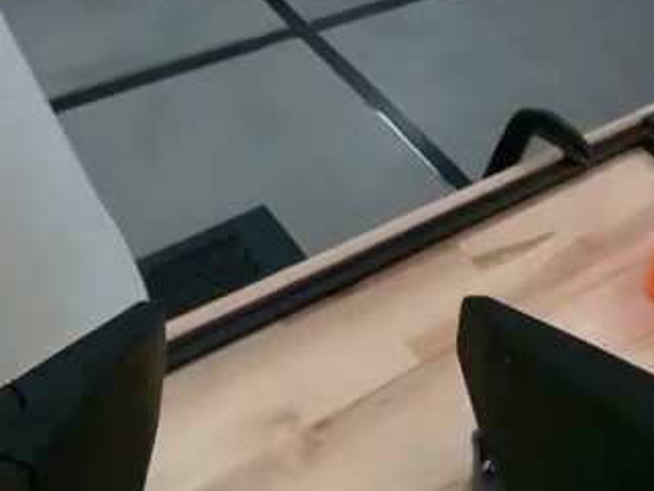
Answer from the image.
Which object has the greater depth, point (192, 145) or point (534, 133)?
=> point (192, 145)
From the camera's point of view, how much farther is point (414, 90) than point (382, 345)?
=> 1.64 m
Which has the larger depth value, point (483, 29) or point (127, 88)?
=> point (483, 29)
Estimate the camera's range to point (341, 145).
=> 2.01 m
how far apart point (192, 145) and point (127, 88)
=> 0.34 m
